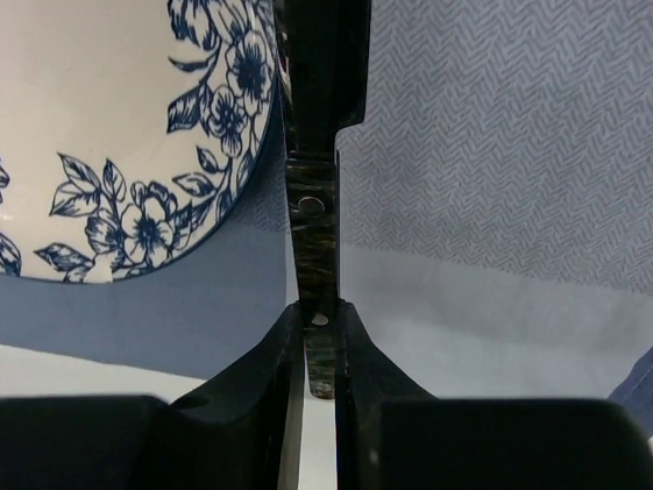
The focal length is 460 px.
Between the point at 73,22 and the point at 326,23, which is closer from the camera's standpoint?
the point at 326,23

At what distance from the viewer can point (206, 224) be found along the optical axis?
0.164 meters

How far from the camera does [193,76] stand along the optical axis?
144mm

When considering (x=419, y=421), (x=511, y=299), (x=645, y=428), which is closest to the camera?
(x=419, y=421)

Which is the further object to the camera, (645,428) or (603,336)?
(645,428)

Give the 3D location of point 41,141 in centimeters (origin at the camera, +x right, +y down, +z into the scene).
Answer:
(-10.5, -3.8, 17.1)

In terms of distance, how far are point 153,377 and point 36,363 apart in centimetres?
7.5

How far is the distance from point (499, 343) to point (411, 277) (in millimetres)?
56

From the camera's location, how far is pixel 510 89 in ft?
0.446

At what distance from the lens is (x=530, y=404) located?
0.033 m

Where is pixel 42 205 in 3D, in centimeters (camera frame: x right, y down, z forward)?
(-11.5, -1.6, 18.8)

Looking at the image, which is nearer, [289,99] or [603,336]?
[289,99]

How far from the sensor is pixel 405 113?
5.74 inches

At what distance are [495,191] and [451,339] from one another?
0.260ft

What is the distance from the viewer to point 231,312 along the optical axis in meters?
0.218

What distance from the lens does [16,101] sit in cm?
16.3

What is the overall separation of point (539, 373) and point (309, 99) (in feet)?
0.600

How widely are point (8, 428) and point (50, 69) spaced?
0.155 meters

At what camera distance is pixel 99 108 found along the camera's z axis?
0.520 feet

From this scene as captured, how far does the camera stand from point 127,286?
0.714ft

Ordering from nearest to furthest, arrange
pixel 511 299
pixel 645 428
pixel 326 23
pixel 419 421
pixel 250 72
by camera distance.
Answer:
1. pixel 419 421
2. pixel 326 23
3. pixel 250 72
4. pixel 511 299
5. pixel 645 428

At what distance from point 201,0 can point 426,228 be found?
10.4cm

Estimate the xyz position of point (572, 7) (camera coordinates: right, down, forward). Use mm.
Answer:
(66, -63, 121)
